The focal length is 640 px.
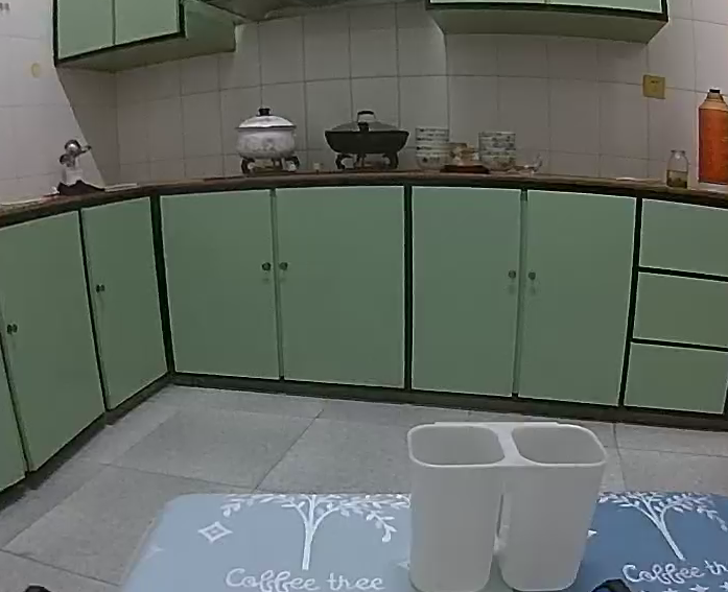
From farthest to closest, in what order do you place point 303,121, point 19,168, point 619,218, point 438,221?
point 303,121
point 19,168
point 438,221
point 619,218

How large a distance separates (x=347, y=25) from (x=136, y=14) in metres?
0.848

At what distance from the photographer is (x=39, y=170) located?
236.4cm

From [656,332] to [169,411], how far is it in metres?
1.679

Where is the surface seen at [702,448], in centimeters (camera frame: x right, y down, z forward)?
(110.2, 44.9, 182.5)

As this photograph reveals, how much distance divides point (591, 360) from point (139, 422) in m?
1.538

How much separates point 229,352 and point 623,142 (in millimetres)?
1730

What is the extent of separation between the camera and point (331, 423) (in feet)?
6.762

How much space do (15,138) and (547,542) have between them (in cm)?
246.8

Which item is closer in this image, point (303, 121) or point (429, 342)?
point (429, 342)

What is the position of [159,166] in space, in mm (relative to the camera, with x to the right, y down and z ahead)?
(-937, -626, 2851)

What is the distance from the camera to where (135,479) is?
1688 millimetres

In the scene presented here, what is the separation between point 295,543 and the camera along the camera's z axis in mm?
541

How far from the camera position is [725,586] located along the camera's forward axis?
1.492ft

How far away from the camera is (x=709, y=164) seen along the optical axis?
190.5 cm

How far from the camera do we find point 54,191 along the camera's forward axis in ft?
8.051

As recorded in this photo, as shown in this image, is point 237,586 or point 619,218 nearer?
point 237,586

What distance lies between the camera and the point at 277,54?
8.561 feet

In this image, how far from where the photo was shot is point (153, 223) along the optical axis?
2299 mm

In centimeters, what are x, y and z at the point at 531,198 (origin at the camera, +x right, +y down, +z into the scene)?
(52.0, -31.3, 195.1)

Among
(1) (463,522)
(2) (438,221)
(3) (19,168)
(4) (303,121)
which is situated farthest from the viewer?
(4) (303,121)

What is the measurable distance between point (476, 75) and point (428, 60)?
20.0 centimetres
